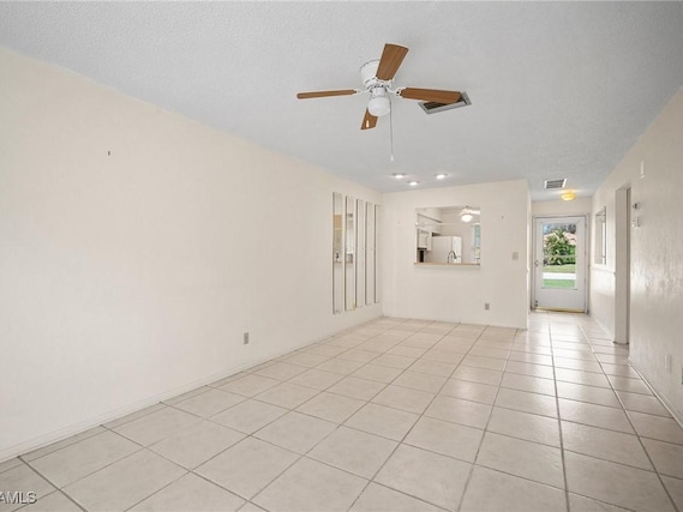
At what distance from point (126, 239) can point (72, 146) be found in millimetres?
720

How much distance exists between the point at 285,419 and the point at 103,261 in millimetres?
1792

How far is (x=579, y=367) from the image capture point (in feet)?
12.4

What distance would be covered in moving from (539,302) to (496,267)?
2.97 metres

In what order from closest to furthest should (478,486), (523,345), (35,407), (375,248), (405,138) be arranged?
(478,486)
(35,407)
(405,138)
(523,345)
(375,248)

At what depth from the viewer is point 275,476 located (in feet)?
6.28

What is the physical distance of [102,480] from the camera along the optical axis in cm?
187

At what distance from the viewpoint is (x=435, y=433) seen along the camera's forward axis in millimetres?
2374

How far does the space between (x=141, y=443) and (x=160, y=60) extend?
250 cm

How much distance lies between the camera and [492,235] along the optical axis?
5795 mm

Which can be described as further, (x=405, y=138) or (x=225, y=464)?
(x=405, y=138)

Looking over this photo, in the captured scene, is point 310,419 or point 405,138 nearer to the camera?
point 310,419

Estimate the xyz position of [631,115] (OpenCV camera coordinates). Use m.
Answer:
(2.56, -1.24, 3.03)

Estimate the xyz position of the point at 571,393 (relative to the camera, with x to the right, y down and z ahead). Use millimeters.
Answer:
(2052, 1230, 3058)

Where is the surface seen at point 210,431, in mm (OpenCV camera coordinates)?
(-930, 1245, 2404)

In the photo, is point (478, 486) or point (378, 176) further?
point (378, 176)

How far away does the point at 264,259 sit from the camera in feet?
12.9

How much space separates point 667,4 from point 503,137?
6.27 feet

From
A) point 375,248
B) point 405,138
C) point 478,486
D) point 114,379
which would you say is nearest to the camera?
point 478,486

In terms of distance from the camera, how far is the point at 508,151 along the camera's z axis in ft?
13.4

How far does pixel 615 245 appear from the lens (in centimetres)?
478

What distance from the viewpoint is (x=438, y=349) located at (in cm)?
443

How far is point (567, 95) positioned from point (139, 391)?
409 cm
